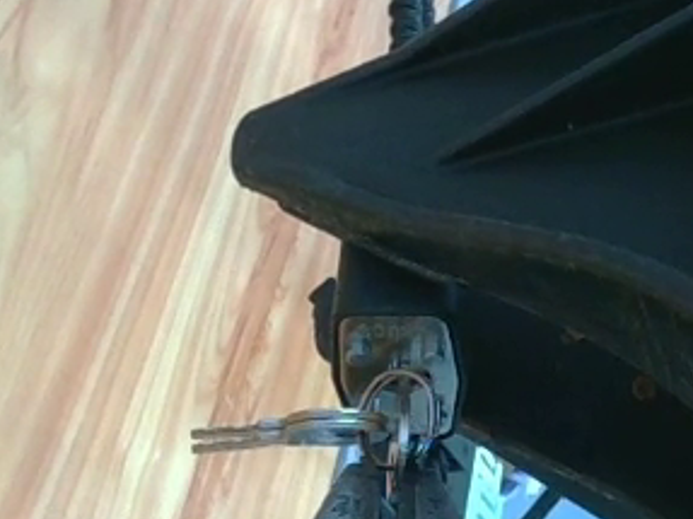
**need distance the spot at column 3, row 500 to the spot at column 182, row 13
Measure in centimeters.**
About 18 cm, straight-line.

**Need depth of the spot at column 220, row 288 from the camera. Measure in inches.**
Maybe 14 in.

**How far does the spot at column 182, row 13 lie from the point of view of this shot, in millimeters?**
I'd say 361 mm.

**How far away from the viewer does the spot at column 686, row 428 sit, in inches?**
It's roughly 6 in from the lens.

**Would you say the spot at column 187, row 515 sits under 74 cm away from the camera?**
yes

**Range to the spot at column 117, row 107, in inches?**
I'd say 13 in.

